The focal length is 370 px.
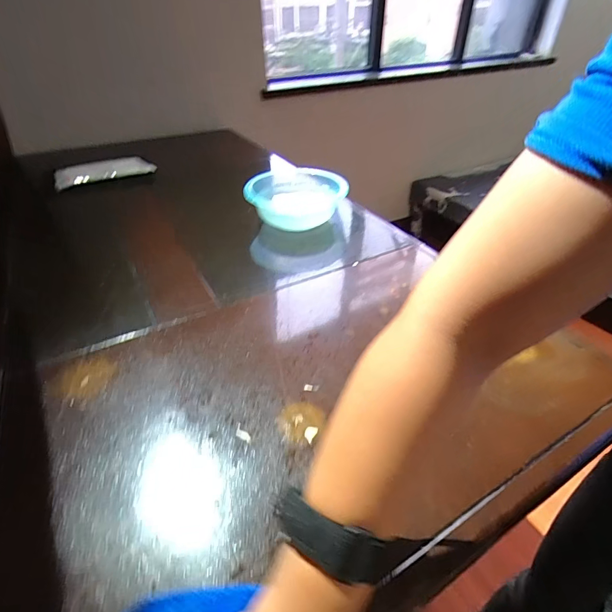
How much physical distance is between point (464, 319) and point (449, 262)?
0.142ft

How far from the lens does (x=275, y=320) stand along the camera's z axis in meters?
0.514

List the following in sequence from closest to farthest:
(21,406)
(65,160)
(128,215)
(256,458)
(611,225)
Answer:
(611,225), (256,458), (21,406), (128,215), (65,160)

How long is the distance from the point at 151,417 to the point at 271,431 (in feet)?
0.435

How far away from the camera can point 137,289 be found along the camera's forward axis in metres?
0.570

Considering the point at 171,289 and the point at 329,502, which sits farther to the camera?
the point at 171,289

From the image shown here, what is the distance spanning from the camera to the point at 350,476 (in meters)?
0.202

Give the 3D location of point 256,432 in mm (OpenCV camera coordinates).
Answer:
(-51, 131, 384)

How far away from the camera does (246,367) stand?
0.454 m

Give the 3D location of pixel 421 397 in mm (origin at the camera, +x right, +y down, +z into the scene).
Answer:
(60, 48, 194)

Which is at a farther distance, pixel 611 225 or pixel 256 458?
pixel 256 458

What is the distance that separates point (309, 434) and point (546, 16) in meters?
2.276

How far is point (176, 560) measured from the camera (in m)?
0.292

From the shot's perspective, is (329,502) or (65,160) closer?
(329,502)

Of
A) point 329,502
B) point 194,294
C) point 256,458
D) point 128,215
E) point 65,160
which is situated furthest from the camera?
point 65,160

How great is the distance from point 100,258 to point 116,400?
410 mm

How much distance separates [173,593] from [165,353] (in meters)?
0.261

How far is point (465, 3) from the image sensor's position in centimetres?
155.4

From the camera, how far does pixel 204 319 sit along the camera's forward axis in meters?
0.521

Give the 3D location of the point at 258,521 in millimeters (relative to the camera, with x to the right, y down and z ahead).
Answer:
(-41, 185, 317)

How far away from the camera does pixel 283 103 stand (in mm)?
1406

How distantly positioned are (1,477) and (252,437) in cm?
28.2

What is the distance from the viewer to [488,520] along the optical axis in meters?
0.318
